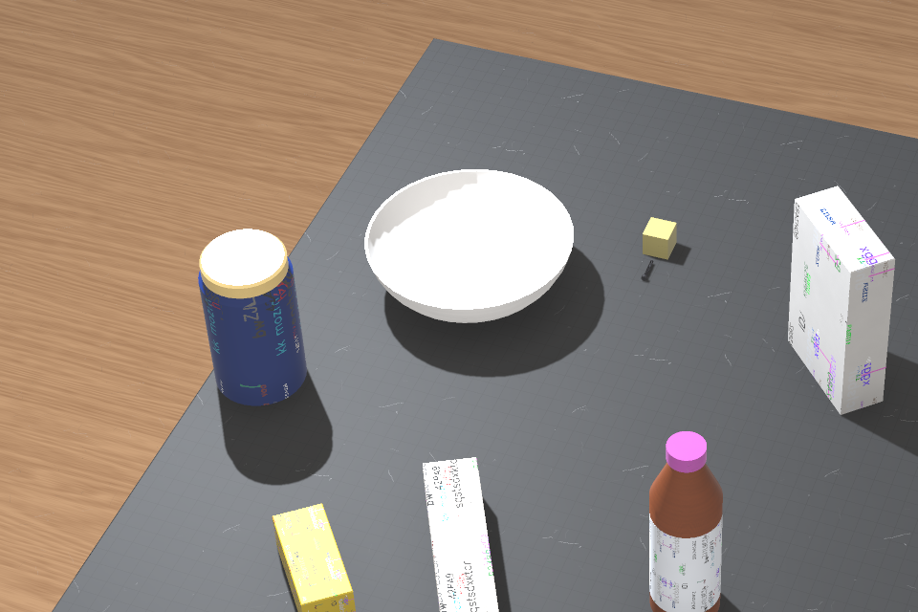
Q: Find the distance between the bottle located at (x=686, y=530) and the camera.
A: It's 1.85 m away.
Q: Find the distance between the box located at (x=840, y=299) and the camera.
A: It's 2.01 m away.
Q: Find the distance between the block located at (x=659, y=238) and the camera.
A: It's 2.22 m away.
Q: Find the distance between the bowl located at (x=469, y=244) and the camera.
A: It's 2.26 m away.
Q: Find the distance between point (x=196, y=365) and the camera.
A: It's 3.52 m away.
